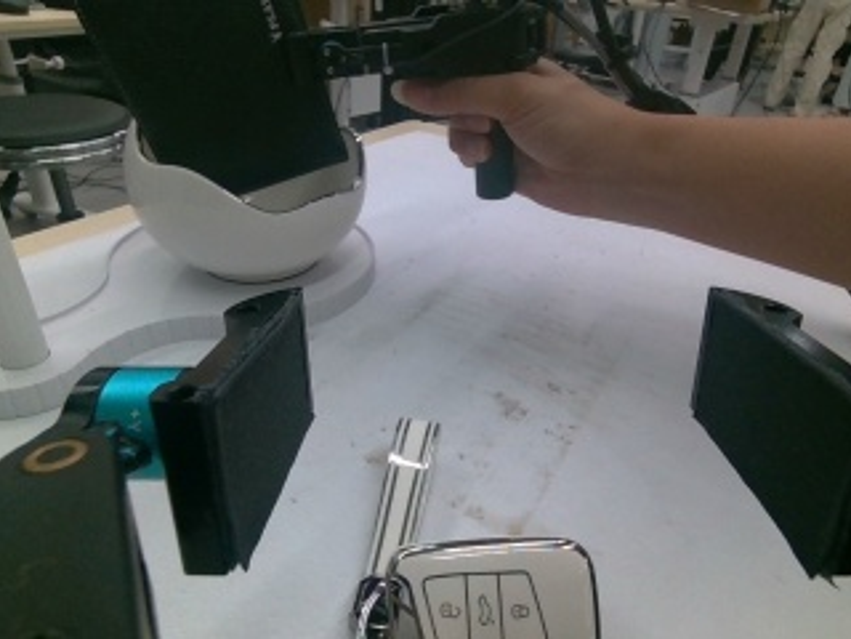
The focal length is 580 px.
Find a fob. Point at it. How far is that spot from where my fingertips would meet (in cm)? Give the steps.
Where the fingertips would meet: pixel (504, 351), depth ≈ 11.2 cm
Fob: pixel (485, 589), depth ≈ 17.7 cm
Forward = object depth - fingertip depth = 17.7 - 11.2 = 6.5 cm
Right of the fingertips ≈ 0.0 cm
Down from the fingertips ≈ 7.7 cm
Straight-line distance = √(forward² + right² + down²) = √(6.5² + 0.0² + 7.7²) = 10.1 cm
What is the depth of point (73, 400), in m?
0.080
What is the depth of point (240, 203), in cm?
29.0
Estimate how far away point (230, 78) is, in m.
0.297
